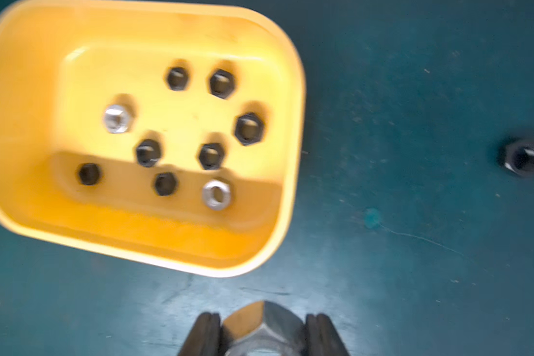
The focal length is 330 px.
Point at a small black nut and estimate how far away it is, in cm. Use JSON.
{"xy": [522, 156], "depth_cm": 22.8}
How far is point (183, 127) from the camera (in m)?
0.287
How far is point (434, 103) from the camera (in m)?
0.245
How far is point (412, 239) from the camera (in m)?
0.250
